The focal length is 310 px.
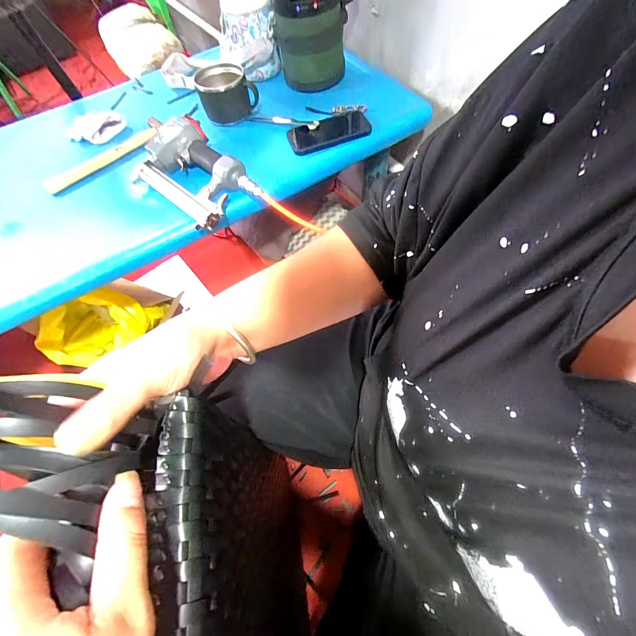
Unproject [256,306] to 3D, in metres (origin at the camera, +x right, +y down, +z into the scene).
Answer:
(-0.048, -0.009, 0.244)

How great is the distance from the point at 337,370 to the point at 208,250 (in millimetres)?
952

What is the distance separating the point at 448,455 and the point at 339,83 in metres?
0.849

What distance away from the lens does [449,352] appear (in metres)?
0.199

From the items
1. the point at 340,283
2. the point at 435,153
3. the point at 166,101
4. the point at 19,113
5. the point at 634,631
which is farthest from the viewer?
the point at 19,113

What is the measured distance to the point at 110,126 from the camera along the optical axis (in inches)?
28.30

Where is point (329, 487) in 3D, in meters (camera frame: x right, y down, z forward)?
(0.030, 0.431, 0.793)

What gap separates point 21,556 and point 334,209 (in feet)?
3.264

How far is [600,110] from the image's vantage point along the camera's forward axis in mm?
142

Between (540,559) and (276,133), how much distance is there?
0.793m

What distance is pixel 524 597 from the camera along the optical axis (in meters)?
0.169

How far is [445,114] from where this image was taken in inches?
27.68

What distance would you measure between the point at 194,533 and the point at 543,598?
187 mm

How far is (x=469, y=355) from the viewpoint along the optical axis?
19.4cm

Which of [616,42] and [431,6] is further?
[431,6]

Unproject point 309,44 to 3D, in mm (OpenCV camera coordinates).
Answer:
(-18, -584, 665)

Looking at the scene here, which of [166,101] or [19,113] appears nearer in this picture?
[166,101]

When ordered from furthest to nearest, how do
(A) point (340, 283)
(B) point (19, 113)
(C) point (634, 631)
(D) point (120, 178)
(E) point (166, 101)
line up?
(B) point (19, 113) → (E) point (166, 101) → (D) point (120, 178) → (A) point (340, 283) → (C) point (634, 631)

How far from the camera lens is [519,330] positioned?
0.170 meters

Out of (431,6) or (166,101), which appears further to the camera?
(166,101)

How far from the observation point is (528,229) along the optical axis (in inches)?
6.87

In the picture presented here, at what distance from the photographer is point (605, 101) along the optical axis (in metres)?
0.139

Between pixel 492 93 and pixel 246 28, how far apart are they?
76.7 centimetres
